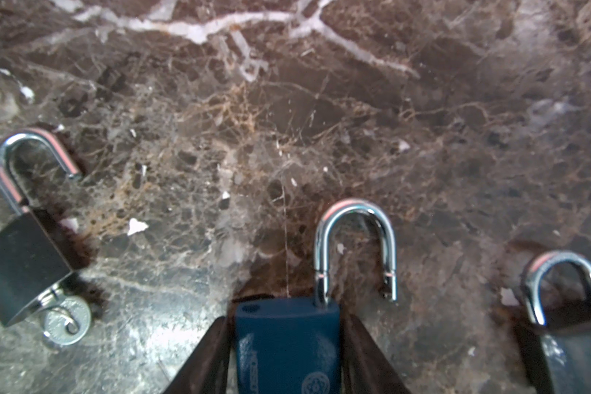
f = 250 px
Which side of centre, right or left, is the only one the black padlock near x=16, y=269 is absent from?
=> right
To crop this photo so the blue padlock near x=286, y=344 is cut out but the black padlock near x=16, y=269 stays in, which side should be trimmed: right or left?
=> right
Sweeping your gaze down the frame from its upper edge, which would you notice first, the blue padlock near x=286, y=344 or the black padlock near x=16, y=269?
=> the black padlock
Suppose the image is mirrored top-to-bottom; is the black padlock near x=16, y=269 then positioned lower in it than the blue padlock near x=286, y=344?
=> yes
To touch the round-headed key near x=66, y=320 and then the blue padlock near x=286, y=344, should the gripper travel to the left or right?
=> right
